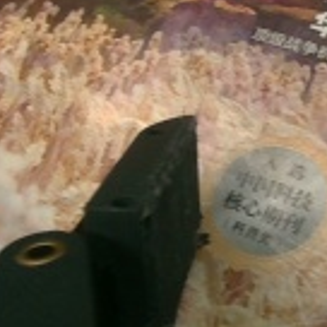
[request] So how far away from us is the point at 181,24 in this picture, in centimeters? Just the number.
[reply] 12.7
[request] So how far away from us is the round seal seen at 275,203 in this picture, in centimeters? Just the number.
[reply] 10.5
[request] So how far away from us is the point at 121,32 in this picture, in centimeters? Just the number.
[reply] 13.2
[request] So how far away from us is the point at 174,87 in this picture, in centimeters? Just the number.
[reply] 11.3
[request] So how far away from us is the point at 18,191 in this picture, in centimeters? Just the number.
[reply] 11.9
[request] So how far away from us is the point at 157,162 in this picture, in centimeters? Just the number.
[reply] 8.1
